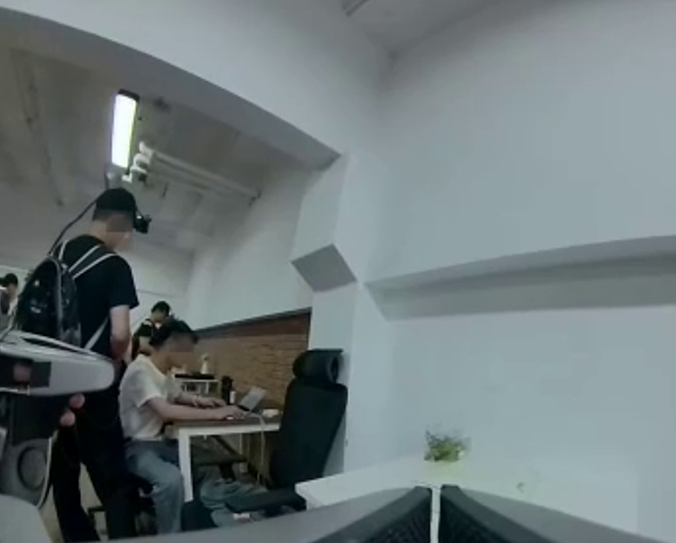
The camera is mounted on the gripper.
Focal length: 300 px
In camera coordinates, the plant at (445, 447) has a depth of 0.87 meters.
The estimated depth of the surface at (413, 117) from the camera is 1.49 meters.
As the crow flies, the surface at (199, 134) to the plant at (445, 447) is 3.70 meters.
